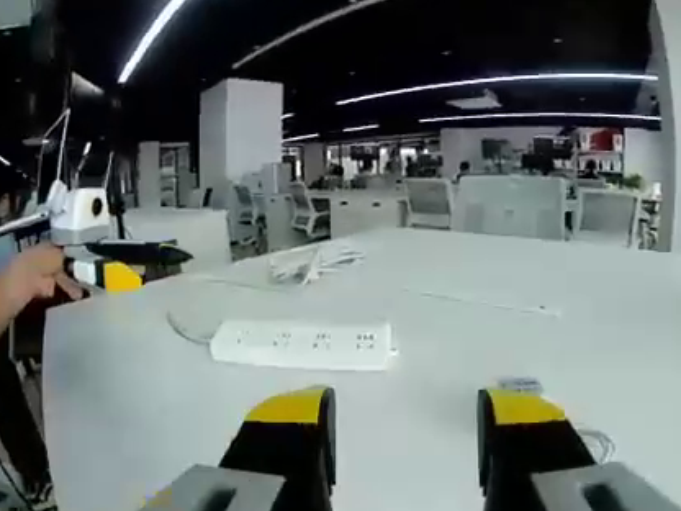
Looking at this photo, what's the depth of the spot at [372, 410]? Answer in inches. About 11.1 inches.
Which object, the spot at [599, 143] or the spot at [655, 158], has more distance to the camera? The spot at [599, 143].
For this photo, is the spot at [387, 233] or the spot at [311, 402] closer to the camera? The spot at [311, 402].
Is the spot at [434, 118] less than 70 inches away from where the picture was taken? No.
